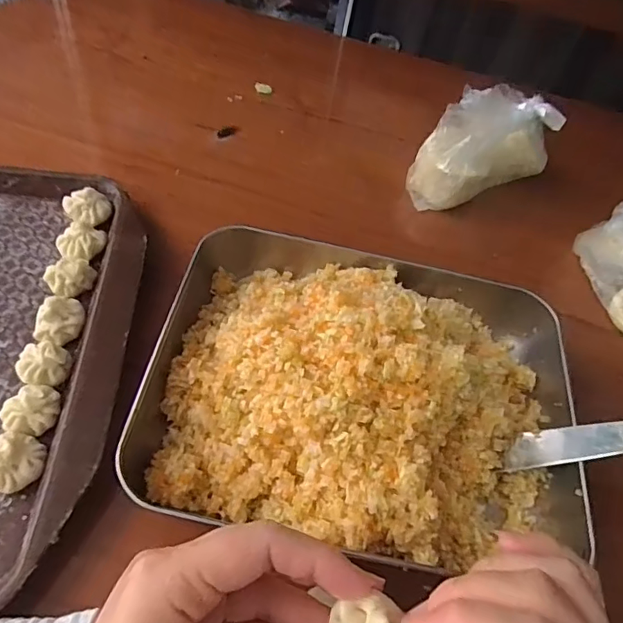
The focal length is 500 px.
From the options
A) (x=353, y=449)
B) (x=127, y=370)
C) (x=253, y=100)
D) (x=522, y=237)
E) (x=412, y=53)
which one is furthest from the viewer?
(x=412, y=53)

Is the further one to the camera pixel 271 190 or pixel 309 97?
pixel 309 97

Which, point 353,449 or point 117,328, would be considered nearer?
point 353,449

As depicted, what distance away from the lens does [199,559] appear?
0.184m

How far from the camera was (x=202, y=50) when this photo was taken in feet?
1.824

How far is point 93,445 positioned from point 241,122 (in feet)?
1.146

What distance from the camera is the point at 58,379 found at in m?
0.304

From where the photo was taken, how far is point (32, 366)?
0.977 feet

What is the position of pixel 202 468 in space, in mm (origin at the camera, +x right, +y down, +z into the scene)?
(-62, 89, 284)

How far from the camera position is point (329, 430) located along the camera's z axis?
0.268 m

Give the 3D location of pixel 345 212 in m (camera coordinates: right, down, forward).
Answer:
(0.032, -0.094, 0.479)

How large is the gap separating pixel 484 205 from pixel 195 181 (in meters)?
0.274

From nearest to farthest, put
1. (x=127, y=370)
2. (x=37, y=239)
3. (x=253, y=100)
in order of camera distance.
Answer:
(x=127, y=370) → (x=37, y=239) → (x=253, y=100)

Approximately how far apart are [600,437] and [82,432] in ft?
0.954

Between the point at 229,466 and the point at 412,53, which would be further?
the point at 412,53

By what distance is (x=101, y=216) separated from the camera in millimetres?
381

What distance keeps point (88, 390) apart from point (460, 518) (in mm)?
220

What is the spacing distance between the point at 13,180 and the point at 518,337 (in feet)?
1.329

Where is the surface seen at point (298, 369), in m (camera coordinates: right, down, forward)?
(-0.007, 0.032, 0.277)

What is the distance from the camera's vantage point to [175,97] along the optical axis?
496mm

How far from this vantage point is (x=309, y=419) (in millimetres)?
265

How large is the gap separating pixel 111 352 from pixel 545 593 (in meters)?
0.250

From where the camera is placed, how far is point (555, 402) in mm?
323
